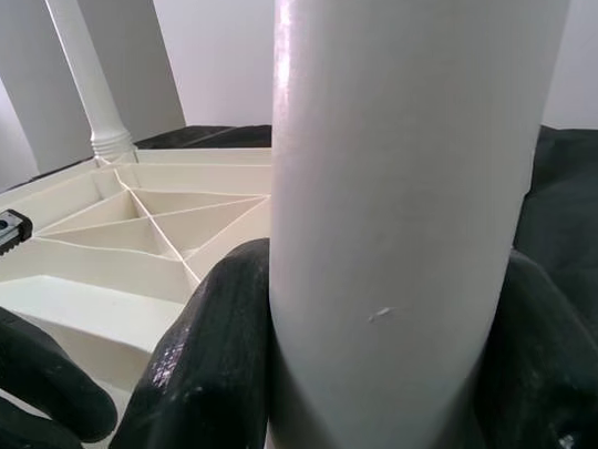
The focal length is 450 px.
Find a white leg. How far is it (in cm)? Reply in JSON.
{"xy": [414, 58], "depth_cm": 5.1}
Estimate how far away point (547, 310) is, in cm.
6.1
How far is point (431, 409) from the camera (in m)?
0.063
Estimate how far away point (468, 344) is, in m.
0.062
